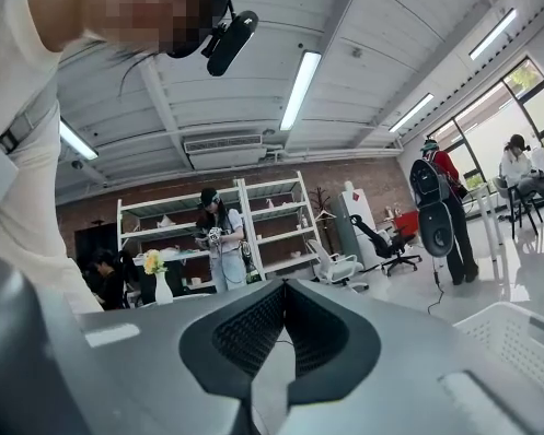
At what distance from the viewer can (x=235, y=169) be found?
317.6 centimetres

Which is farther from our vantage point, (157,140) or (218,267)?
(157,140)

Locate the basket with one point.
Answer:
(537,356)

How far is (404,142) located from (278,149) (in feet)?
12.88

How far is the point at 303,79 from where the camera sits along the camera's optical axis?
1437mm

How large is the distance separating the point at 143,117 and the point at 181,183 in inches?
55.99

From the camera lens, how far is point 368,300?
85mm

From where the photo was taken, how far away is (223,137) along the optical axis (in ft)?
8.01

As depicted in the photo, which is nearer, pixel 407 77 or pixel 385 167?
pixel 407 77

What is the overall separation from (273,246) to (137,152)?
2.97 metres

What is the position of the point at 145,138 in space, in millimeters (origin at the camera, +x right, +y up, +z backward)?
(-1836, 1071, -1908)

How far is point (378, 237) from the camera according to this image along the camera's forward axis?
6.903 ft

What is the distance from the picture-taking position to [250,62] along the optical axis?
1442 millimetres

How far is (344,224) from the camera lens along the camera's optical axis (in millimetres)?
2924

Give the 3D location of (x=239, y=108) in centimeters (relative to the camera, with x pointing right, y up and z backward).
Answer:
(-51.4, 158.9, -213.1)

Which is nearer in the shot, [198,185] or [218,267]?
[218,267]

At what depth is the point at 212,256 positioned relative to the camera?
1.55 m

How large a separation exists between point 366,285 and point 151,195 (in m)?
3.92
